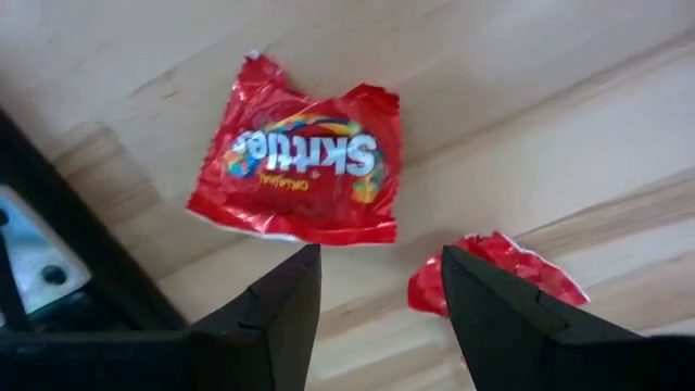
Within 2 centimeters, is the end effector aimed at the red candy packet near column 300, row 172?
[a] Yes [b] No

b

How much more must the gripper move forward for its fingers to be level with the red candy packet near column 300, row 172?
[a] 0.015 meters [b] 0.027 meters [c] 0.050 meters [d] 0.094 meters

b

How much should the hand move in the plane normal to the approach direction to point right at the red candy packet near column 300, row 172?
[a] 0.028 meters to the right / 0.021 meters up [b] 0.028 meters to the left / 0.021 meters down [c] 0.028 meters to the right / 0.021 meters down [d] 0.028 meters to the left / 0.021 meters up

d

